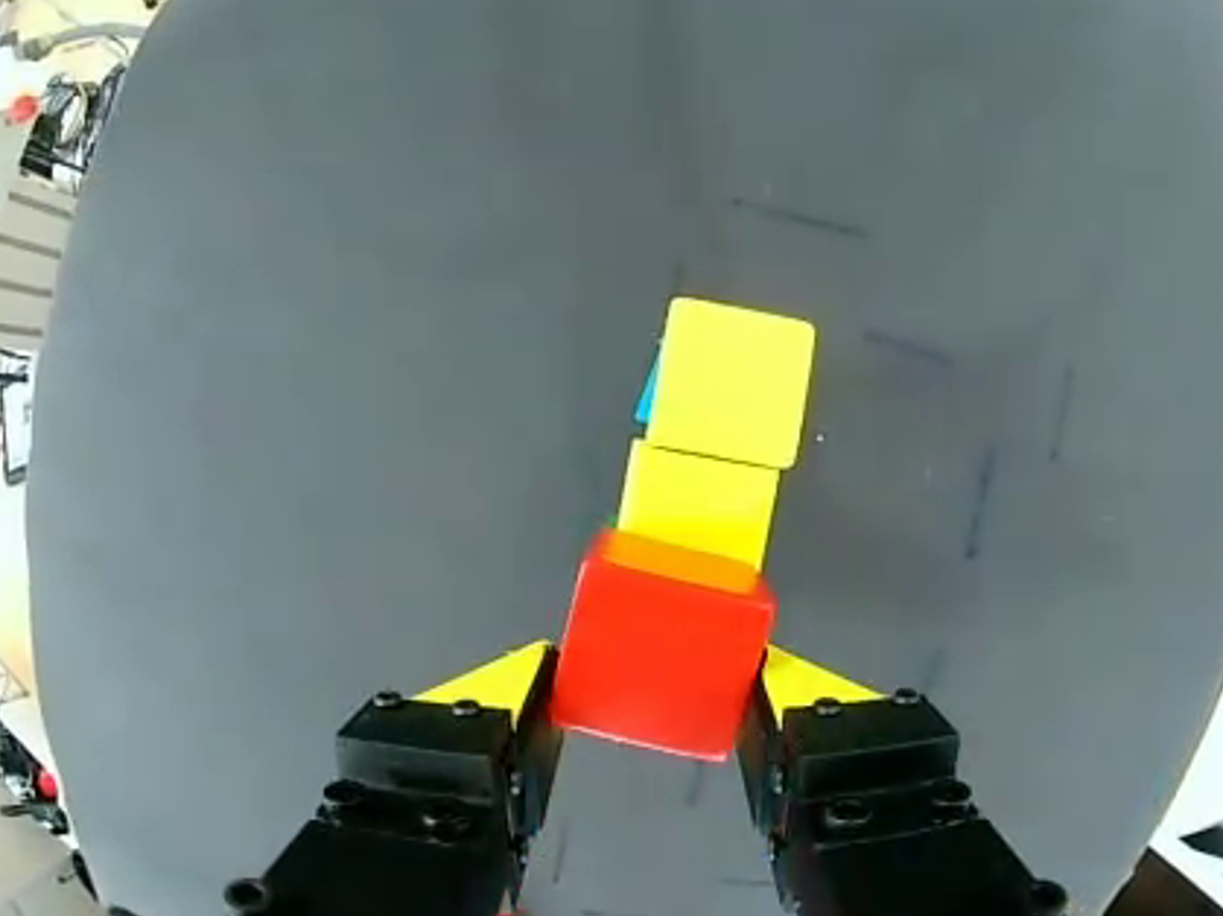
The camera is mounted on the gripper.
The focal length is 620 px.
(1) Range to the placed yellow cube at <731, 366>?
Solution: 121mm.
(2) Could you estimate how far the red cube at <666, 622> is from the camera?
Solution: 89mm.
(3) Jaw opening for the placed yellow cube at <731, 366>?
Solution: 30mm.
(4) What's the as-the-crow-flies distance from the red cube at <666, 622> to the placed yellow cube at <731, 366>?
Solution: 54mm.
